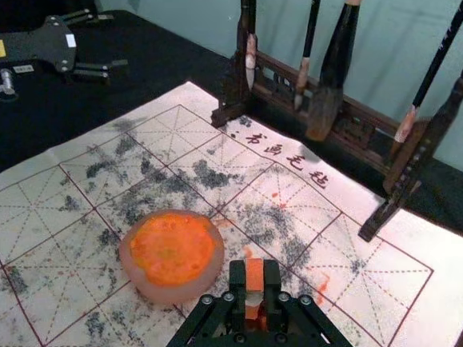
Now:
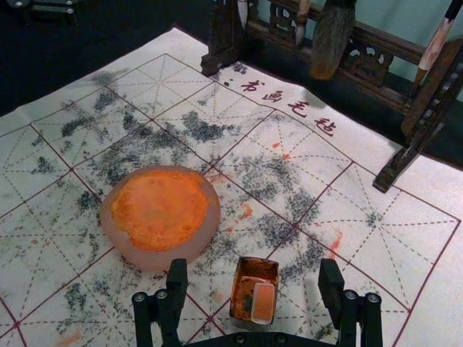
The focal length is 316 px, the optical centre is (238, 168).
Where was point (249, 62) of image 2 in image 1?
[254, 116]
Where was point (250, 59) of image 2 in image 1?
[255, 114]
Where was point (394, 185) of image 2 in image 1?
[377, 235]
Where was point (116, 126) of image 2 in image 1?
[134, 170]
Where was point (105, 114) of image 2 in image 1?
[124, 159]
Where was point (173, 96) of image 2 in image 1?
[186, 145]
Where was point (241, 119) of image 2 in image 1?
[245, 169]
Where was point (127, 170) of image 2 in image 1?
[143, 211]
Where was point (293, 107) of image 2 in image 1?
[291, 160]
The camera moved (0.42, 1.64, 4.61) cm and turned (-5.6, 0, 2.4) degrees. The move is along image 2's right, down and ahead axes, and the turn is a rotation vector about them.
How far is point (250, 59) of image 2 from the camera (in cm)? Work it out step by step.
In image 1: (255, 114)
Lens distortion: small
Corrected for the turn = (255, 114) rotated by (5.6, 0, -2.4) degrees = (252, 81)
Parallax in y = 81 − 59 = 22 px
Pixels from centre = 81 − 168 = -87 px
Depth = (focal length × move down − pixels from centre × move ahead) ÷ parallax = (316 × 1.64 − (-87) × 4.61) ÷ 22 = (518.24 − (-401.07)) ÷ 22 = 919.31 ÷ 22 = 41.8 cm
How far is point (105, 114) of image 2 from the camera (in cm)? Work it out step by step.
In image 1: (124, 159)
Lens distortion: small
Corrected for the turn = (124, 159) rotated by (5.6, 0, -2.4) degrees = (122, 133)
Parallax in y = 133 − 114 = 19 px
Pixels from centre = 133 − 168 = -35 px
Depth = (focal length × move down − pixels from centre × move ahead) ÷ parallax = (316 × 1.64 − (-35) × 4.61) ÷ 19 = (518.24 − (-161.35)) ÷ 19 = 679.59 ÷ 19 = 35.8 cm
